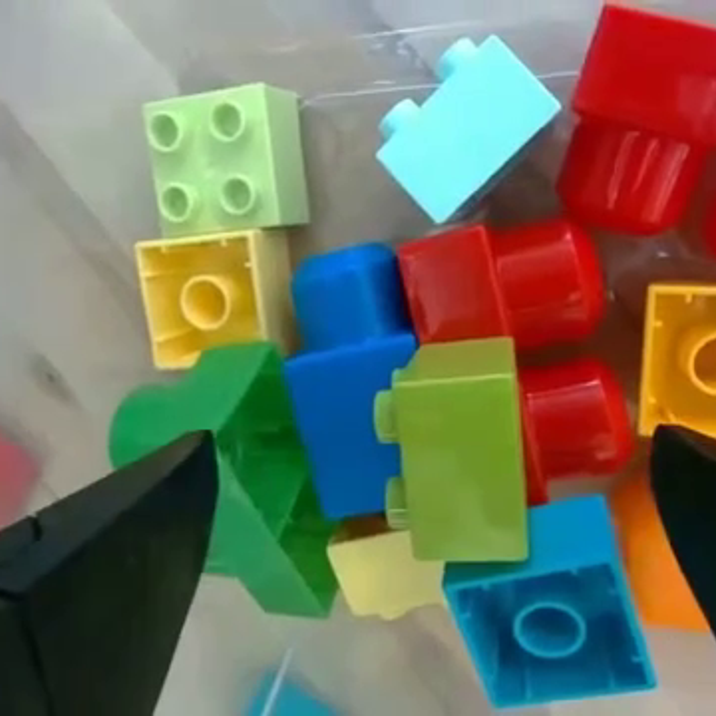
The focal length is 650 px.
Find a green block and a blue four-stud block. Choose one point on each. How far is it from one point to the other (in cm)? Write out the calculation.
Green block: at (225, 146), depth ~ 14.7 cm
Blue four-stud block: at (345, 287), depth ~ 14.2 cm
Difference across the image ~ 4.3 cm
Depth difference = 14.7 - 14.2 = 0.5 cm
Distance = sqrt(difference across the image**2 + depth difference**2) = sqrt(4.3**2 + 0.5**2) = 4.3 cm
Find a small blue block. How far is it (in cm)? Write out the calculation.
Pixel: (543, 609)
Edges: (463, 633), (628, 587)
Apparent size = sqrt((628 - 463)**2 + (633 - 587)**2) = 171 px
Real size ~ 3.2 cm
Depth = focal length * real size / apparent size = 650 * 3.2 / 171 = 12.2 cm
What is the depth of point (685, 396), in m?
0.135
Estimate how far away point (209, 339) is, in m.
0.160
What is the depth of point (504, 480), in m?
0.105
